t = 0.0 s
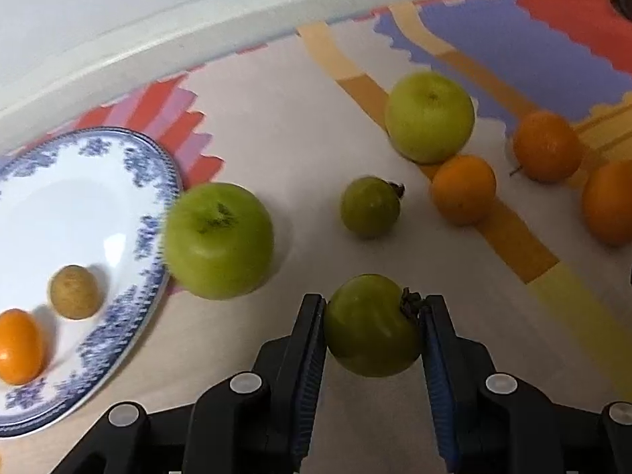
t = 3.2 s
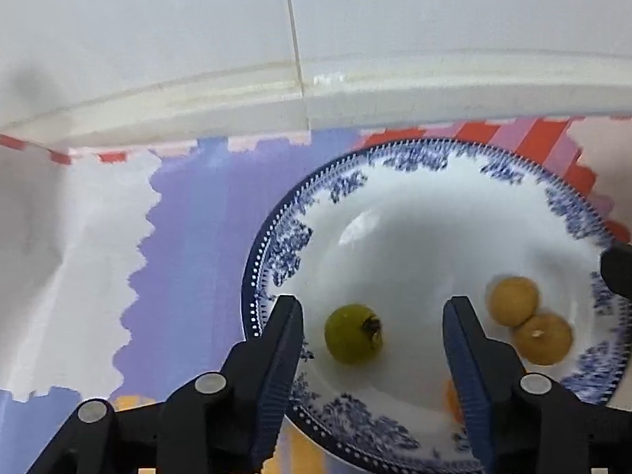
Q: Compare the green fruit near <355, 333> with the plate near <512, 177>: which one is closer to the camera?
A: The green fruit
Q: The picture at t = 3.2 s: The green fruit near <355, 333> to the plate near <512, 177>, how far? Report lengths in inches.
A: Roughly 6.1 inches
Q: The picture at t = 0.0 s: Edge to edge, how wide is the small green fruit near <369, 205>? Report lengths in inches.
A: Roughly 1.1 inches
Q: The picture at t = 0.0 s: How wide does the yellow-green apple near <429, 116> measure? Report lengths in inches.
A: Roughly 1.9 inches
